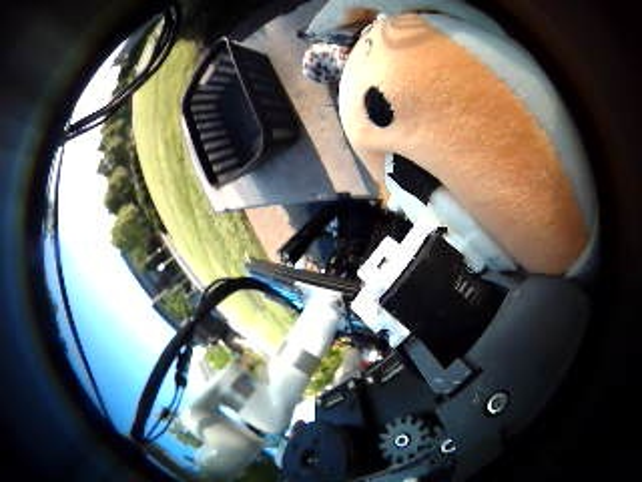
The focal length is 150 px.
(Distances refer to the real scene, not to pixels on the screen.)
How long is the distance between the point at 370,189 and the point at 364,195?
0.081 ft

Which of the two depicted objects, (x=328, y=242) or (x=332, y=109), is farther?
(x=328, y=242)

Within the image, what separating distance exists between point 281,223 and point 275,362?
1245 mm

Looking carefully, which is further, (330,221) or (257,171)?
(330,221)

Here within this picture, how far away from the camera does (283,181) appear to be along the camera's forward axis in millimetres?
454

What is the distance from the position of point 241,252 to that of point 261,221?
37.62 inches

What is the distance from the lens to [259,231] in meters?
1.653

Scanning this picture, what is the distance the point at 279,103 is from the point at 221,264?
12.321 ft

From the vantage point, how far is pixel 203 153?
0.357m

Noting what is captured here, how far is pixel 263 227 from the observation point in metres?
1.576

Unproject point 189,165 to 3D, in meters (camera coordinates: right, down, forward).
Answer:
(-1.916, -1.053, 1.659)

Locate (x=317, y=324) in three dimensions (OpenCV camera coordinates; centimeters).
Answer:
(-0.4, 19.4, 31.1)

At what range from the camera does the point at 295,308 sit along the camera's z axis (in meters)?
0.443

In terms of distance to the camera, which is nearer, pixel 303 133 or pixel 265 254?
pixel 303 133

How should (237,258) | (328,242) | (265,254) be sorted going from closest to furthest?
1. (328,242)
2. (265,254)
3. (237,258)

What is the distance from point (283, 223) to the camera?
1392 mm

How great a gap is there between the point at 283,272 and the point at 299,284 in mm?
68

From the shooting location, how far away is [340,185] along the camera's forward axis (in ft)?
1.253

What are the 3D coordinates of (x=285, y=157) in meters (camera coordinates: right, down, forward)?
(-0.096, -0.226, 0.397)

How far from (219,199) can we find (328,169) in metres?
0.624

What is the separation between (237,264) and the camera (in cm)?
258.3

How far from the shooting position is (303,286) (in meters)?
0.357

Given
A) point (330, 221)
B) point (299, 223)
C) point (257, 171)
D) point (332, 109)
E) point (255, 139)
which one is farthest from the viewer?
point (299, 223)
